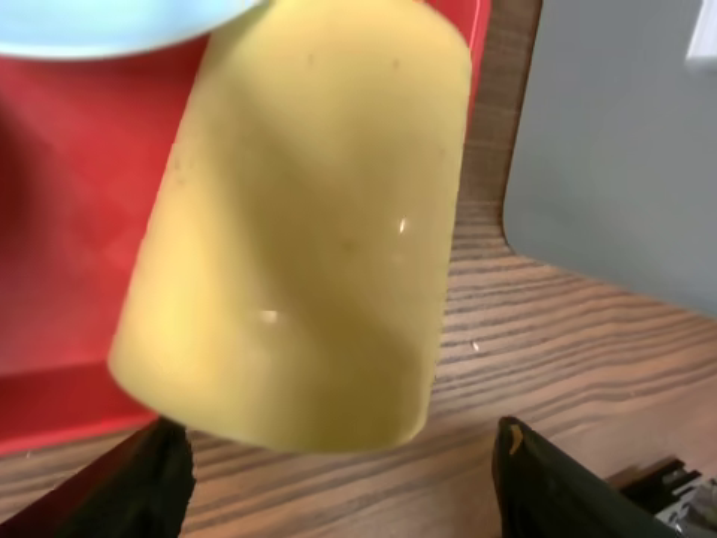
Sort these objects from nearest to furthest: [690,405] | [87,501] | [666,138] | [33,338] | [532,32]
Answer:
1. [87,501]
2. [33,338]
3. [666,138]
4. [532,32]
5. [690,405]

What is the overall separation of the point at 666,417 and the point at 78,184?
16.47 inches

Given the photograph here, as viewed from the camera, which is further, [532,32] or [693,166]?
[532,32]

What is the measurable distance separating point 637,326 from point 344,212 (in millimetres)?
276

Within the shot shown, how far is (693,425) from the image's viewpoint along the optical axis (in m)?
0.408

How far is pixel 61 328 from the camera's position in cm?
12.8

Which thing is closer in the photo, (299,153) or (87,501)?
(87,501)

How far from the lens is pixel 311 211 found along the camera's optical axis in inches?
3.39

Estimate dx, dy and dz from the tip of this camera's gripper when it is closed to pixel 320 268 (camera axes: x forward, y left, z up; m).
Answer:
(-0.009, 0.002, 0.034)

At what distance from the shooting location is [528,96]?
18.4cm

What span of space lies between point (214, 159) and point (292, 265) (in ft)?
0.079

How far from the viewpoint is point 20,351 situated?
0.407ft

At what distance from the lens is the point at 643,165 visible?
154 millimetres

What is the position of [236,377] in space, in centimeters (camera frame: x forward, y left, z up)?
(8.5, 2.2, -1.9)

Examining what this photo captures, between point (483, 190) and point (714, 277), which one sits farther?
point (483, 190)

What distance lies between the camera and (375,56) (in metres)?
0.088

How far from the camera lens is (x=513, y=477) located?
0.086 metres

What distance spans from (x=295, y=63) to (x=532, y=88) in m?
0.126

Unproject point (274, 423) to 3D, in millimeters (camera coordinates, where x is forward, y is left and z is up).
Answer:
(85, 15, -27)

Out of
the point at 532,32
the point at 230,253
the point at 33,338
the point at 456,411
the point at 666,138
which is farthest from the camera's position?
the point at 456,411

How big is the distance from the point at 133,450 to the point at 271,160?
2.09 inches

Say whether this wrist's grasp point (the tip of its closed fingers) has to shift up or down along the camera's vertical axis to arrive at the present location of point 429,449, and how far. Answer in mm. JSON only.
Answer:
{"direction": "down", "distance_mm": 52}

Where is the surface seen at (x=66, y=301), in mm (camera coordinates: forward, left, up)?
(126, 78, -9)

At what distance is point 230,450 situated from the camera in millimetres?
173

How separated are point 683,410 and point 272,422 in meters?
0.410

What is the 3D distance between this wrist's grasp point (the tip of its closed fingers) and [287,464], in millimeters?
106

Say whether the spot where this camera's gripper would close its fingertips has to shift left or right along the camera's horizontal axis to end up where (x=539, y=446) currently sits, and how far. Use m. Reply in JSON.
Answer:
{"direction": "right", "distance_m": 0.034}
